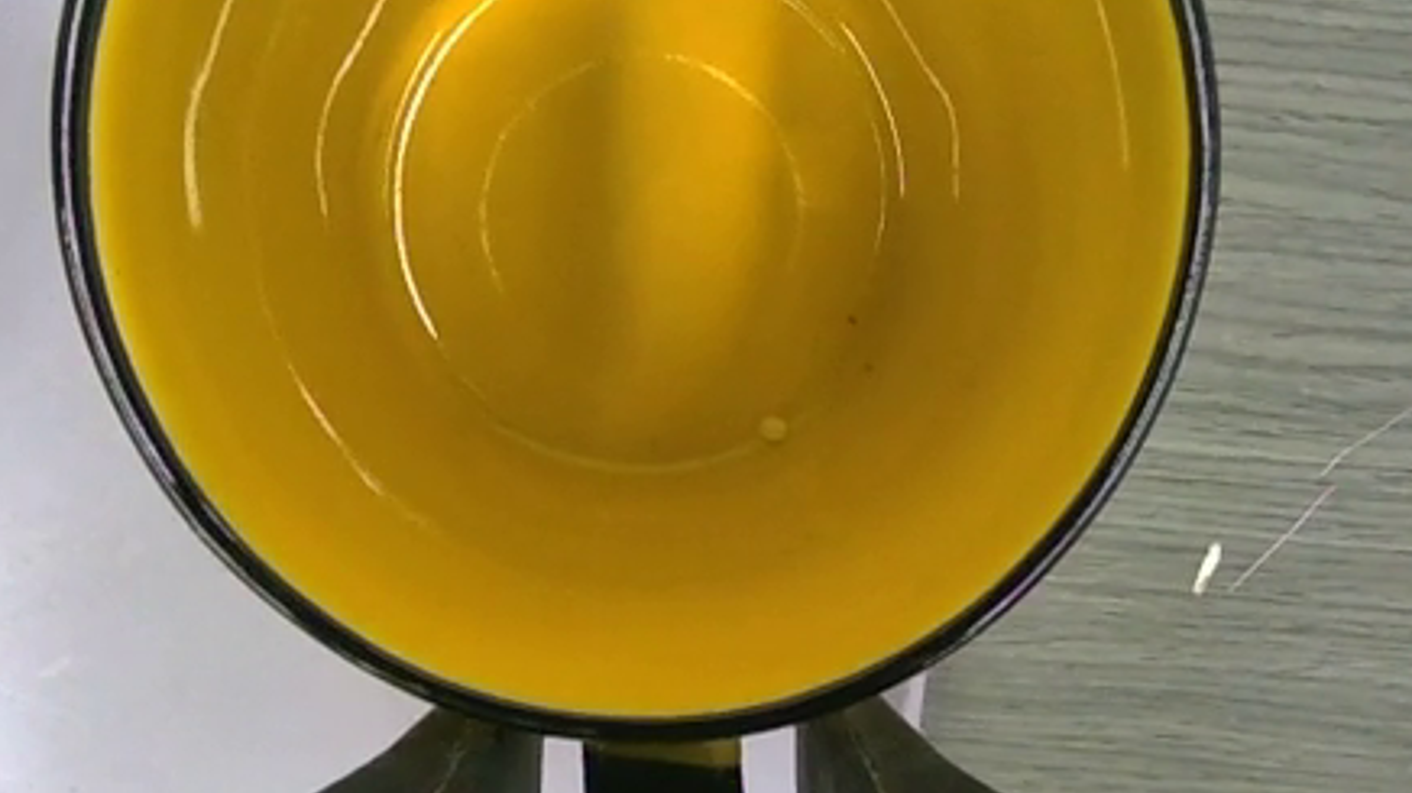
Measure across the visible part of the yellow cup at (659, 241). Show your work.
Physical size ≈ 9.2 cm
Opposite edges: (66, 241), (1206, 241)
Size in pixels = 1206 - 66 = 1140 px
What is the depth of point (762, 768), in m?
0.200
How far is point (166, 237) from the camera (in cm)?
10.4
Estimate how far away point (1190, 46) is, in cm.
10.3
